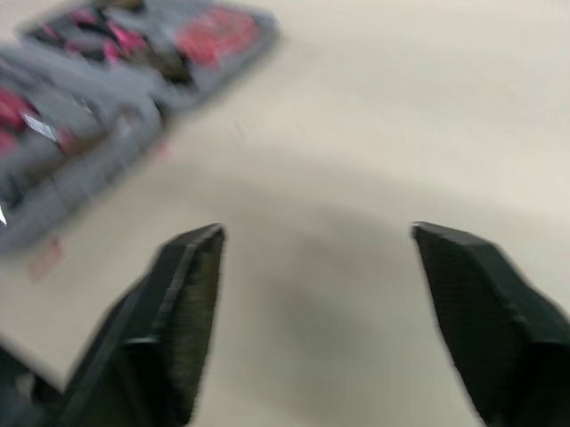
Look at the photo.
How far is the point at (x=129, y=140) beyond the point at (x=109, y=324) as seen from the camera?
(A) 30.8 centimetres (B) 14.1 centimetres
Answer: B
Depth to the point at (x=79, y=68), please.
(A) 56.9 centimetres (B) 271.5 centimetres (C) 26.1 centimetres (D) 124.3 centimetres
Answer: C
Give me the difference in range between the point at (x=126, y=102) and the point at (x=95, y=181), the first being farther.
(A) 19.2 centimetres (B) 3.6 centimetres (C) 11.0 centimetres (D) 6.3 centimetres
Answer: B
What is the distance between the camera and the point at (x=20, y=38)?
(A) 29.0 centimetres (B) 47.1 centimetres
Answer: A
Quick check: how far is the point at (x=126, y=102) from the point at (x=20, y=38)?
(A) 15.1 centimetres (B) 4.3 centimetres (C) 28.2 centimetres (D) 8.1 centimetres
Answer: A
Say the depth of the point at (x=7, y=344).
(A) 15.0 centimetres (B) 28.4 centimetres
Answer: A
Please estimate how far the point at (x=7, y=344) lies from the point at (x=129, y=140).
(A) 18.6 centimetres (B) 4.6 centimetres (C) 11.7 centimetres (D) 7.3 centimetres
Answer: C
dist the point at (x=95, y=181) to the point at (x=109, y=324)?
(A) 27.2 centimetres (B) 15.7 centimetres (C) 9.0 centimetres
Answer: B
